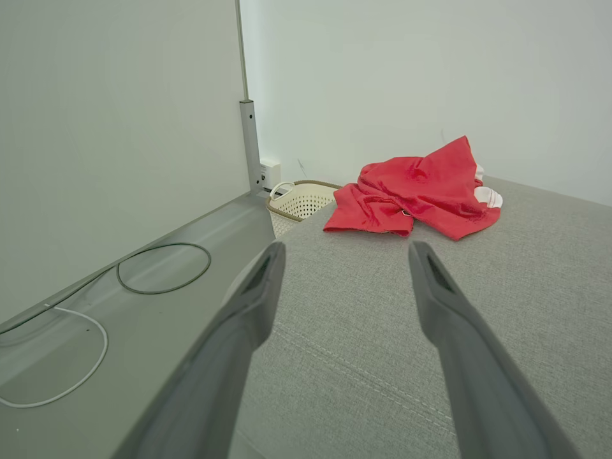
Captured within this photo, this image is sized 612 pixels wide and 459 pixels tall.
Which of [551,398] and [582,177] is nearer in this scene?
[551,398]

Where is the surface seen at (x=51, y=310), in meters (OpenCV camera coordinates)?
(-0.581, 0.185, 0.761)

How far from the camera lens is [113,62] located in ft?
2.10

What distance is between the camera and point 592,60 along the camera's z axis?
0.48m

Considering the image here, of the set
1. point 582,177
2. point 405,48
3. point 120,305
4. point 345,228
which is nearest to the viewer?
point 345,228

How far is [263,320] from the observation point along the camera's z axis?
86 mm

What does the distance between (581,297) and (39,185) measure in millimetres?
835

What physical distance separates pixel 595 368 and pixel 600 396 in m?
0.02

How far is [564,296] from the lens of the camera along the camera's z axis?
0.27m

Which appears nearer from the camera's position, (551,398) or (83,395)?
(551,398)

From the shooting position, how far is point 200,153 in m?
0.88

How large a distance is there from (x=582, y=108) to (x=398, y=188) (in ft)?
1.44

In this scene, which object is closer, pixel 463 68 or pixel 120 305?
pixel 463 68

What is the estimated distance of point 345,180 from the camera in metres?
0.92

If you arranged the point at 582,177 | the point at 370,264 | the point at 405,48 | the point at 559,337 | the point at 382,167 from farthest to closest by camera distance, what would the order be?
1. the point at 405,48
2. the point at 582,177
3. the point at 382,167
4. the point at 370,264
5. the point at 559,337

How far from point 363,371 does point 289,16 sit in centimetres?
89.4

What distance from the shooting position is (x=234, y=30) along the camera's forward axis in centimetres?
83.5

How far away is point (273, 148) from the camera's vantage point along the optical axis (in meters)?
1.04

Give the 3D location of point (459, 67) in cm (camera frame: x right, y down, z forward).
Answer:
(32.5, -34.7, 62.2)

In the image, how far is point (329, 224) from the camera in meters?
0.39

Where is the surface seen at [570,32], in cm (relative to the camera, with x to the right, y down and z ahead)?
(47.4, -35.7, 48.7)

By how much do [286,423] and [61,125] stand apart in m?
0.67

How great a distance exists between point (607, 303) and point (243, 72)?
95.4 cm
